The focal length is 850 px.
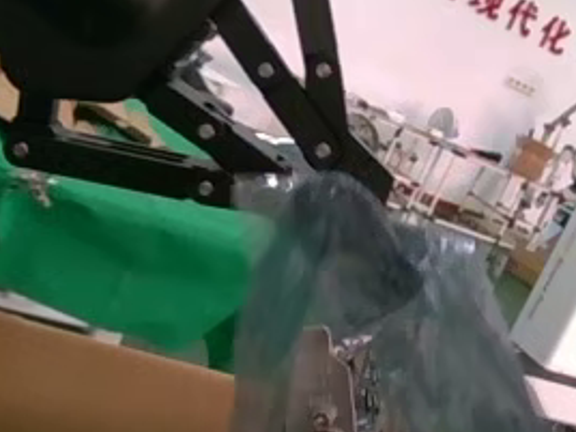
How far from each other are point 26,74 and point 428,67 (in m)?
6.80

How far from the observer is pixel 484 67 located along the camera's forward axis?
22.706 feet

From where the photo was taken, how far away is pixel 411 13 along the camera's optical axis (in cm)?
668.0

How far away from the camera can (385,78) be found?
676.6cm

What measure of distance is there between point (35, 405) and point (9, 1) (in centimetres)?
31.6

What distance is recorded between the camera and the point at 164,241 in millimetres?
1354

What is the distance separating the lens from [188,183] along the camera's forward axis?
0.803 ft

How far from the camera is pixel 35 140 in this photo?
0.24m

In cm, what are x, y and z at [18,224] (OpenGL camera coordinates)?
(-39.4, -1.3, -126.4)

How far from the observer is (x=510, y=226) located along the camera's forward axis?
647.2cm

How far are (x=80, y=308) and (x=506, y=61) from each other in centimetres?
614.8

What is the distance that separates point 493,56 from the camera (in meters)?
6.91

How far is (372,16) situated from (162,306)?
5561 millimetres

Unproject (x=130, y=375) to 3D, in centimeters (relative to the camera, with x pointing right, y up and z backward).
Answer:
(-9.1, -9.2, -49.2)

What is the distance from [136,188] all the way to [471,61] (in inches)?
272.74

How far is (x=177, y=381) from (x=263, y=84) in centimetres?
29.8

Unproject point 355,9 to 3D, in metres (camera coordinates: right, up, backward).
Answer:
(0.533, 1.602, -6.583)

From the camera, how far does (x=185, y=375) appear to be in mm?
500
